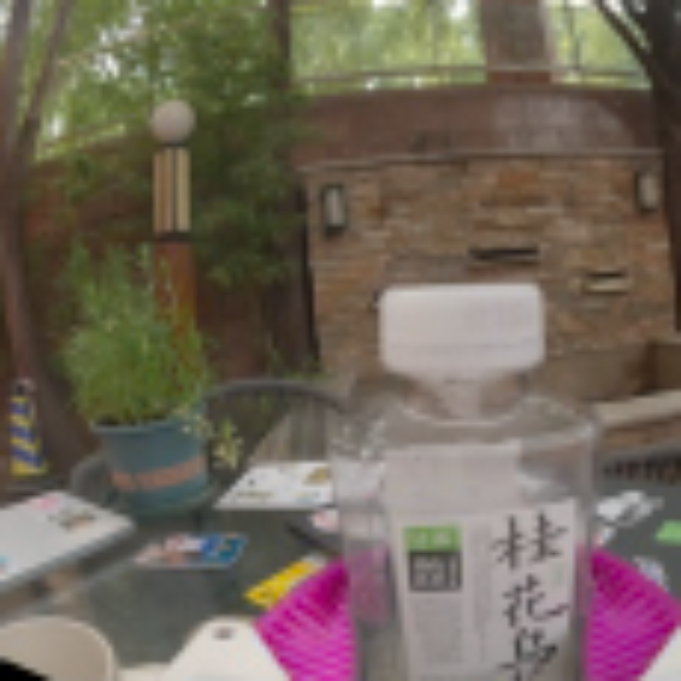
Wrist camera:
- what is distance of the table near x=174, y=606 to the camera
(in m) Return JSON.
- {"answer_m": 0.37}
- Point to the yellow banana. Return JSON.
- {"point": null}
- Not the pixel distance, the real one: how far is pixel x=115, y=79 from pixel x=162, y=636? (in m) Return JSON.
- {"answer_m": 3.44}
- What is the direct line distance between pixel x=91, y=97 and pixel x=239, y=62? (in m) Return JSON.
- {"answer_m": 1.07}
